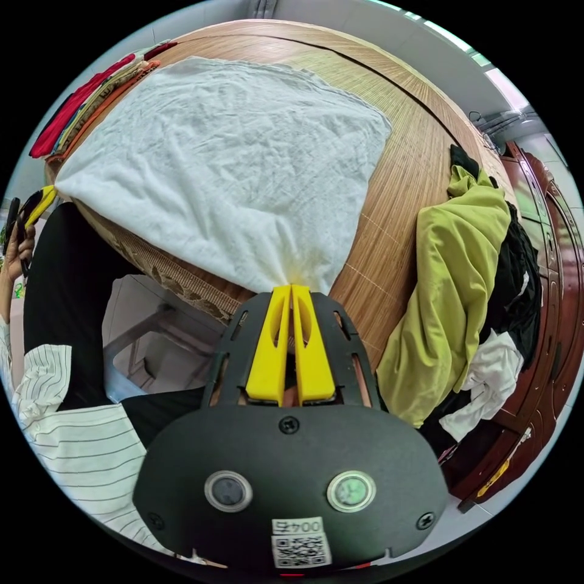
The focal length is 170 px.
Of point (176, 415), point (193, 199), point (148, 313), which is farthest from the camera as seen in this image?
point (148, 313)

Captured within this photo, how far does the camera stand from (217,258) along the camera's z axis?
0.502ft

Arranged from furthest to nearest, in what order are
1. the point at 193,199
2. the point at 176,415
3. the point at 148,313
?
the point at 148,313, the point at 176,415, the point at 193,199

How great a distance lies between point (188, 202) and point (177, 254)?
56 millimetres

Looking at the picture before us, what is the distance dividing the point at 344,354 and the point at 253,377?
41 millimetres

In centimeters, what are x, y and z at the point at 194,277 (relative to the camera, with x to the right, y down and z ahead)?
(-10.4, -1.9, 16.1)

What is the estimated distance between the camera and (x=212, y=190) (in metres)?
0.14

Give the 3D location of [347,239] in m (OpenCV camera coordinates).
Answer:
(0.057, -0.059, 0.168)

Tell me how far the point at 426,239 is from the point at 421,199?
11.7cm

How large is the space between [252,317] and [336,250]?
11.6 centimetres

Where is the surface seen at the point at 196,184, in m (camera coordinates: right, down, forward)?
(-0.104, -0.120, 0.141)

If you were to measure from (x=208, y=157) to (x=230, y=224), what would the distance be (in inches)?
3.65

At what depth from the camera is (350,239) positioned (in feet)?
0.55

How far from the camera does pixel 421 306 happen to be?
166mm

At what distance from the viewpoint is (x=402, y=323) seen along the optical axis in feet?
0.65

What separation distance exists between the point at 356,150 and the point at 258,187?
0.466ft

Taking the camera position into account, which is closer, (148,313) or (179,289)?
(179,289)

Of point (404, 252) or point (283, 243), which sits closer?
point (283, 243)

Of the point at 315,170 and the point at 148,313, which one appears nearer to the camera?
the point at 315,170

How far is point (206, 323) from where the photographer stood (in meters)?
0.67

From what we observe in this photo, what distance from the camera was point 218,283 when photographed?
166mm

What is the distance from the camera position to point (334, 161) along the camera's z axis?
0.524 ft

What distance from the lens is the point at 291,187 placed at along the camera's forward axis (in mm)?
157
